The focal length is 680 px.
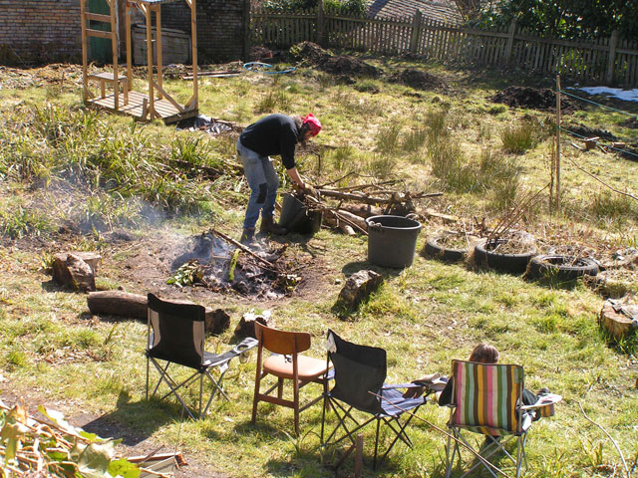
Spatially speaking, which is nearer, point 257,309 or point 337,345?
point 337,345

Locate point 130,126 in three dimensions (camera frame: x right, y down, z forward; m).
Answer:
(-3.07, -1.82, 11.00)

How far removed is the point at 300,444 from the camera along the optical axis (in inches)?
182

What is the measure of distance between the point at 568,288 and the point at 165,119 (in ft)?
27.3

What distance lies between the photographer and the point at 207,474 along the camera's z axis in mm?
4199

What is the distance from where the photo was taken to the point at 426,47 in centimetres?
2412

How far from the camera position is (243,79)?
18953 mm

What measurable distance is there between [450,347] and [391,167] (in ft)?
19.7

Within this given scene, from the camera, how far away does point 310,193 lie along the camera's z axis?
9.06 m

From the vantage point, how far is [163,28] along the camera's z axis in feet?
70.7

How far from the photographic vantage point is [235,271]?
7.65 meters

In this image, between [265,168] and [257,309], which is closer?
[257,309]

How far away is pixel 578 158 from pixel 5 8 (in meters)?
15.1

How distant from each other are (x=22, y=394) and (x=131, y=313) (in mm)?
1621

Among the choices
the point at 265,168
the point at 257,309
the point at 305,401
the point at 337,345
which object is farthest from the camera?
the point at 265,168

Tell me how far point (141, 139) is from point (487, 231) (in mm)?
5172

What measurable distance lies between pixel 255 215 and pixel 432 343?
2.93 m

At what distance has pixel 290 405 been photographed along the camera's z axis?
4.70m

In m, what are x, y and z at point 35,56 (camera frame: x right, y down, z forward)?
(-7.83, -5.05, 18.69)

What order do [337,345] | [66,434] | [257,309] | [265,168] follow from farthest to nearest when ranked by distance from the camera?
[265,168] > [257,309] > [337,345] > [66,434]

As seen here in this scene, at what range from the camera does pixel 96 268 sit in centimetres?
728

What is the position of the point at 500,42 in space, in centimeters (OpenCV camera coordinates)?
(609, -659, 2266)

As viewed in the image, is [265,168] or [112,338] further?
[265,168]
